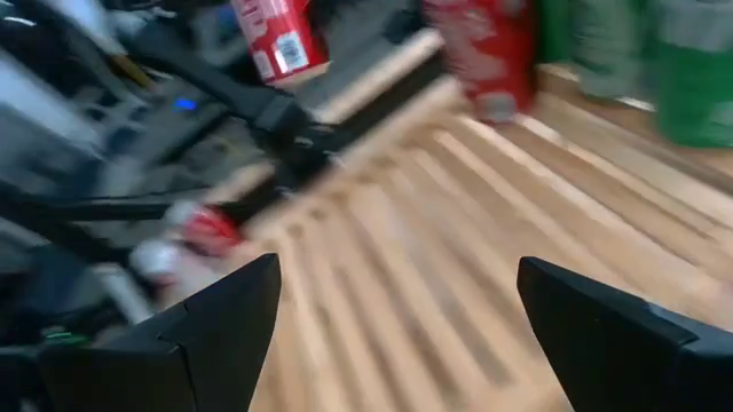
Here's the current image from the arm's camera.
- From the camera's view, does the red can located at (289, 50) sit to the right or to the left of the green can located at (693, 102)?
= left
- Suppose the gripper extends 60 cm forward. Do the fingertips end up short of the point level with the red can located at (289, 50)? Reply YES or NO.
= NO
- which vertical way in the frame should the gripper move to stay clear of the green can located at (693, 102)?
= down
